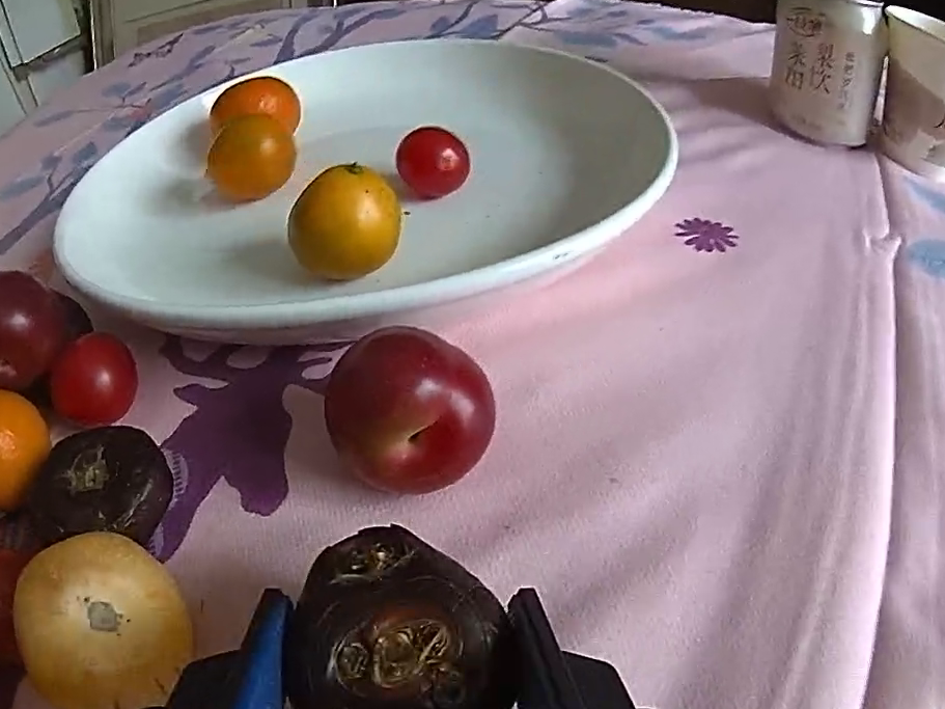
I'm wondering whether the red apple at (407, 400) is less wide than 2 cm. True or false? False
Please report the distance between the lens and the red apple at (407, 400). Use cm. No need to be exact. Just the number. 14
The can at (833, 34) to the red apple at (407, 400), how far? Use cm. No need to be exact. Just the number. 30
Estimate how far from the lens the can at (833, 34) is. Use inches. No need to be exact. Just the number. 8
